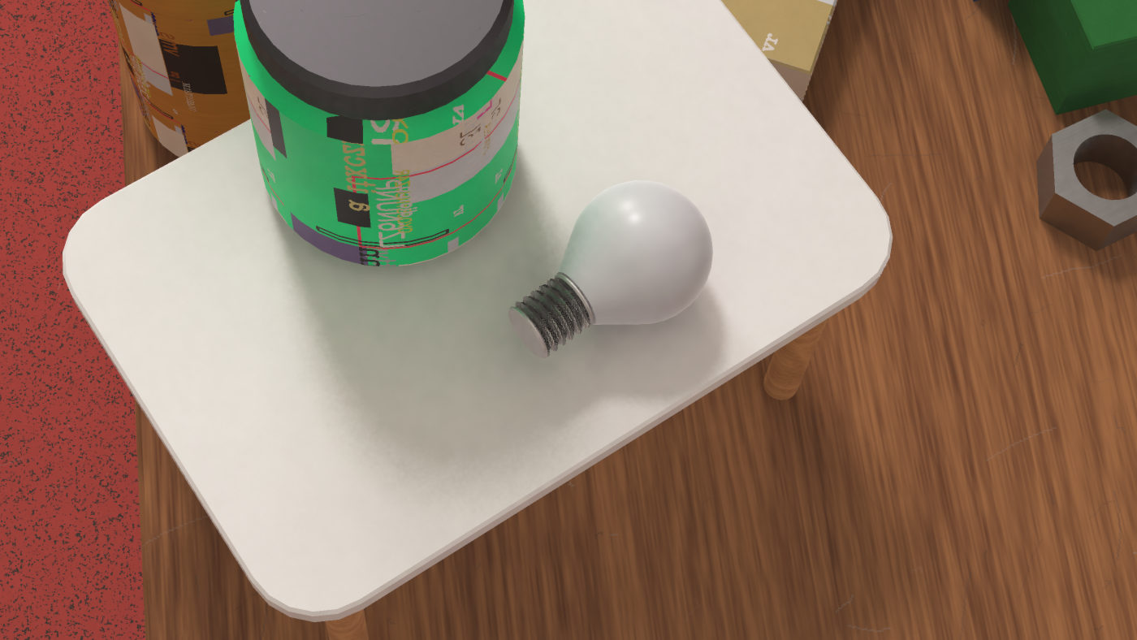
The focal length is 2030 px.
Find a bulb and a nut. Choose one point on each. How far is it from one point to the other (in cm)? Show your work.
Bulb: at (620, 266), depth: about 53.0 cm
Nut: at (1069, 194), depth: about 68.0 cm
Difference across the image: about 15.7 cm
Depth difference = 68.0 - 53.0 = 15.0 cm
Total distance = sqrt(difference across the image^2 + depth difference^2) = sqrt(15.7^2 + 15.0^2) = 21.7 cm
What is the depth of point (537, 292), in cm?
53.6
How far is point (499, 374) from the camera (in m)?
0.553
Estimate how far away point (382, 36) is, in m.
0.480
